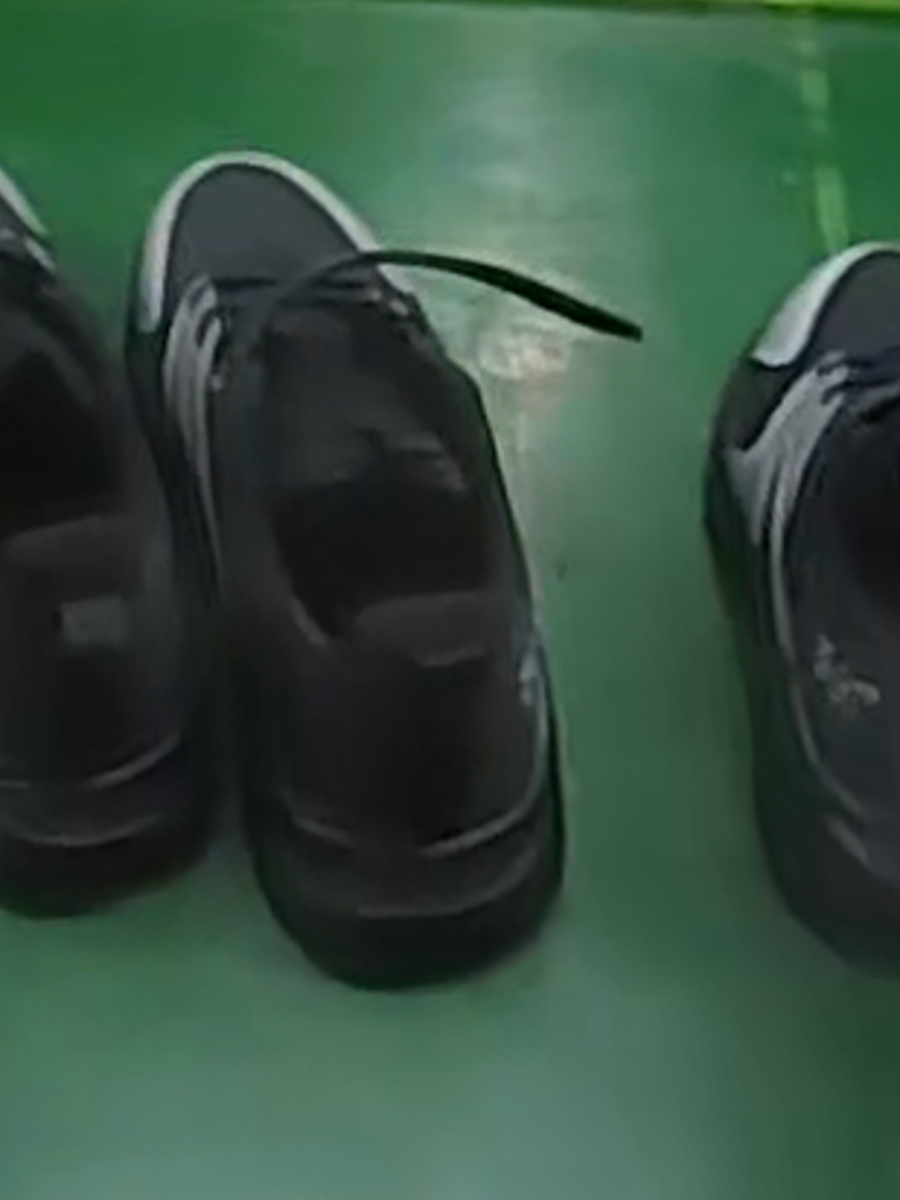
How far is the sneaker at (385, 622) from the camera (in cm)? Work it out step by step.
Edge pixels: (425, 251), (325, 973)
Physical span across the line of sight ≈ 20.9 cm
Apparent span = √((425 − 325)² + (973 − 251)²) = 729 px
Focal length ≈ 2190 px
Distance = focal length × physical span / apparent span = 2190 × 20.9 / 729 = 62.8 cm
